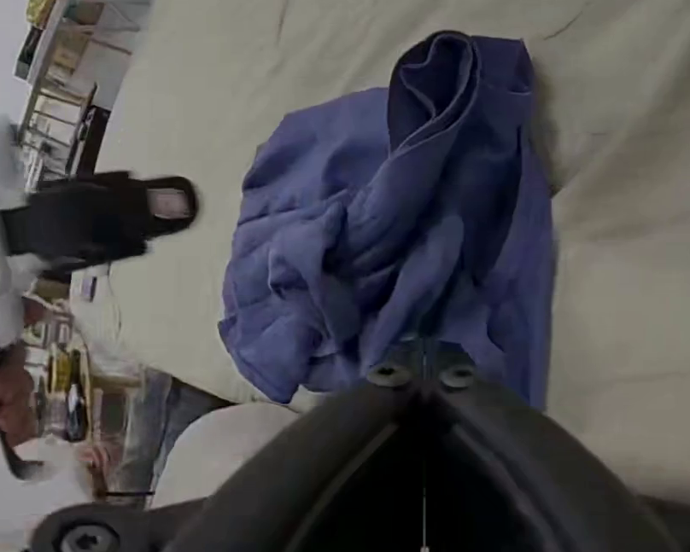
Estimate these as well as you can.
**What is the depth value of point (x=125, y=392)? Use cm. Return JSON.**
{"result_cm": 154.2}

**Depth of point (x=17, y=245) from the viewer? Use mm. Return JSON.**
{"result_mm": 215}

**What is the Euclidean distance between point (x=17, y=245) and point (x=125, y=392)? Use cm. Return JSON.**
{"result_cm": 150.5}

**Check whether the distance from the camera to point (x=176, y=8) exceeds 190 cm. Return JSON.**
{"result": false}

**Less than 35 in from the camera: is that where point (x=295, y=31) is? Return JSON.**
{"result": true}

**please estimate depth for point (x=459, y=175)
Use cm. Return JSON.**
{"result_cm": 22.2}

